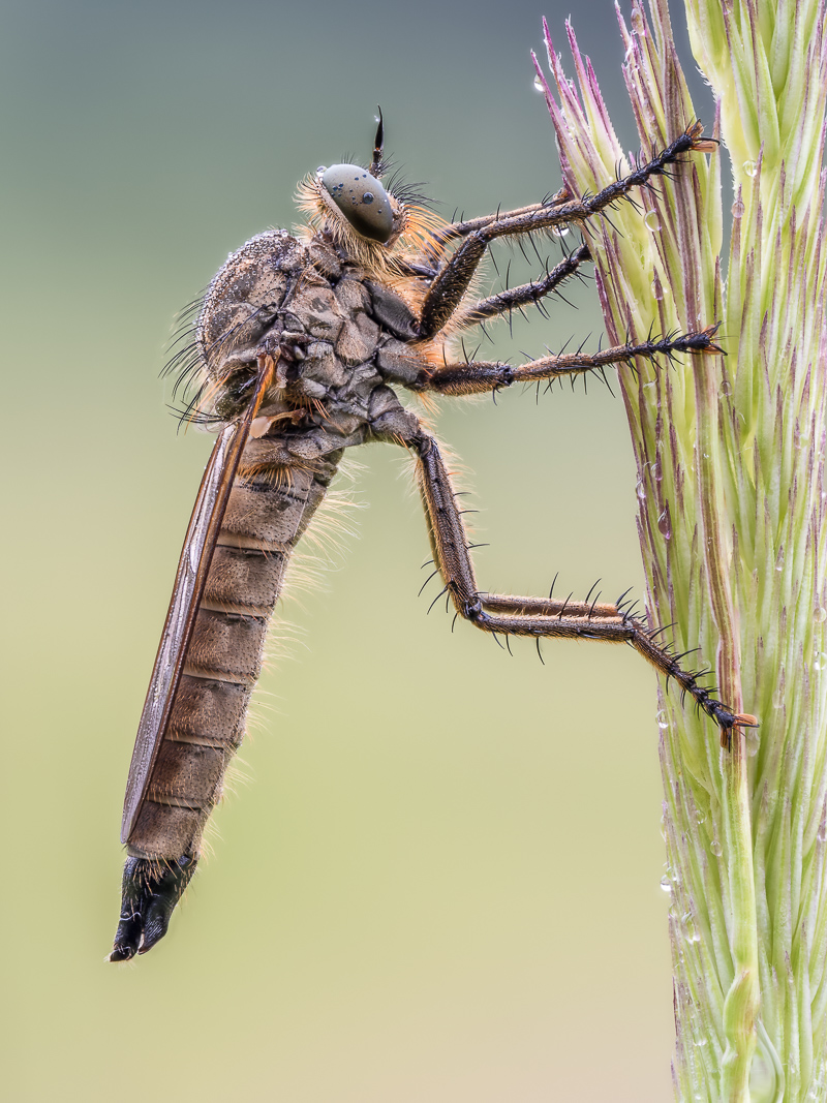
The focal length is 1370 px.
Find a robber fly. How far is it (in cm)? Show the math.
Pixel: (287, 448)
Edges: (116, 957), (698, 124)
Span in pixels = √((698 - 116)² + (957 - 124)²) = 1016 px
Real span ≈ 2.1 cm
Distance = focal length · real span / span in pixels = 1370 · 2.1 / 1016 = 2.8 cm
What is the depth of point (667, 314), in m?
0.019
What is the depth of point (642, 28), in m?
0.018
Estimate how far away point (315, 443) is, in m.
0.029
